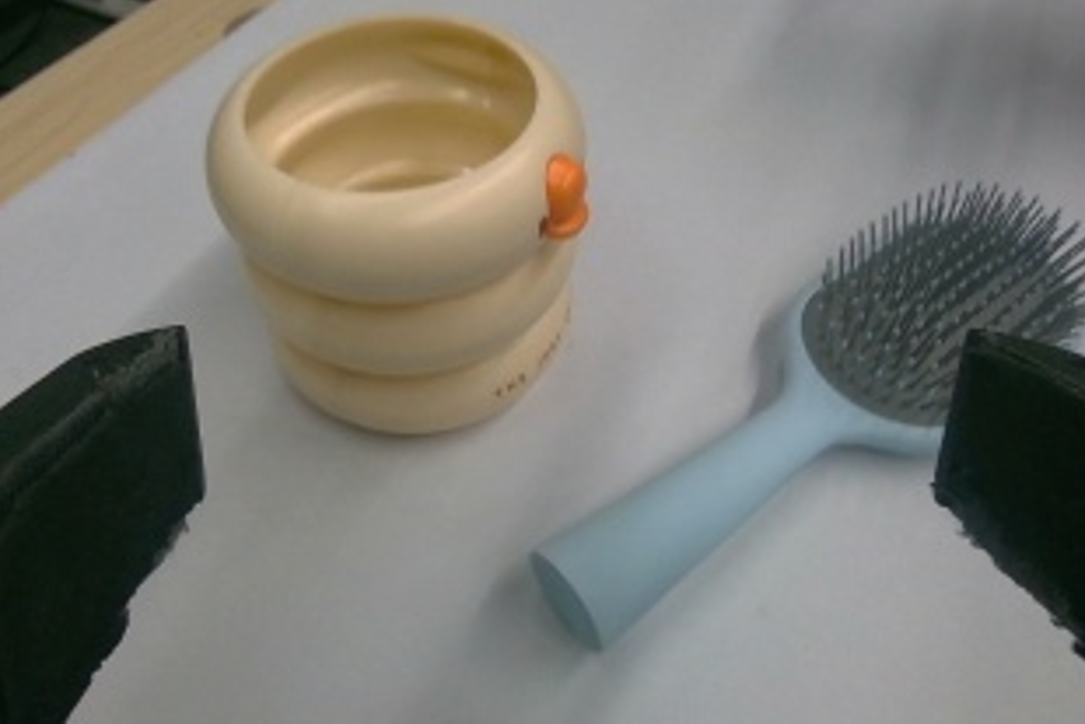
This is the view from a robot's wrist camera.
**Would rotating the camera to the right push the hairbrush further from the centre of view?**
no

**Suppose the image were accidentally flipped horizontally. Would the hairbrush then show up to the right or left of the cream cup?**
left

